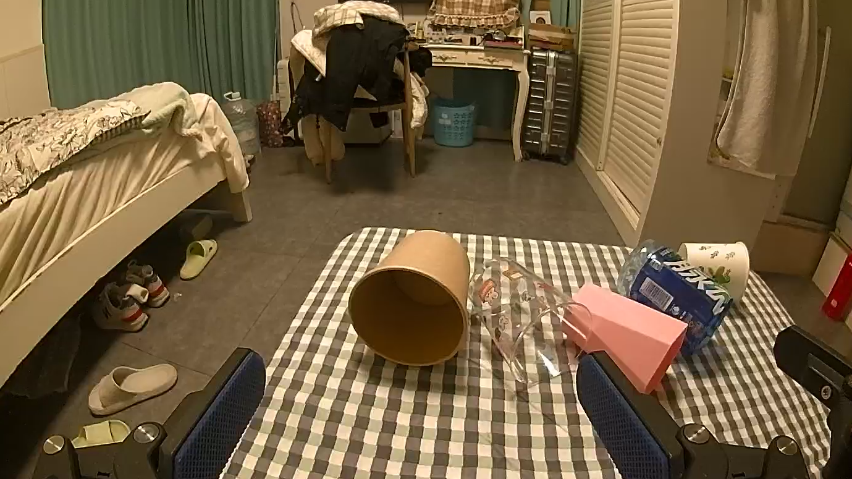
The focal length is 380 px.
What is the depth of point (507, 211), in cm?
170.1
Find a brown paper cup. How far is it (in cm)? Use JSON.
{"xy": [408, 308], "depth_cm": 33.4}
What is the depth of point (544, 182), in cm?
202.4
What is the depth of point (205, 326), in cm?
101.5
